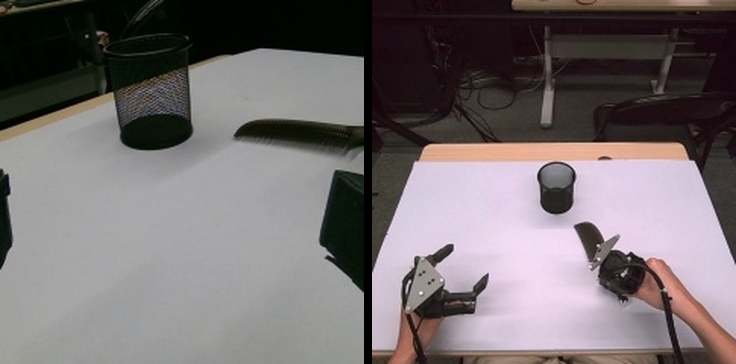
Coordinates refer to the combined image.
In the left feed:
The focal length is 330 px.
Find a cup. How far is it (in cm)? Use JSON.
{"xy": [151, 91], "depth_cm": 31.7}
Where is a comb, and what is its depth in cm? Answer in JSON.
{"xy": [299, 135], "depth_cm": 32.0}
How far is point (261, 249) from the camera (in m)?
0.217
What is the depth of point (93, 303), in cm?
19.7
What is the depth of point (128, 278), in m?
0.210
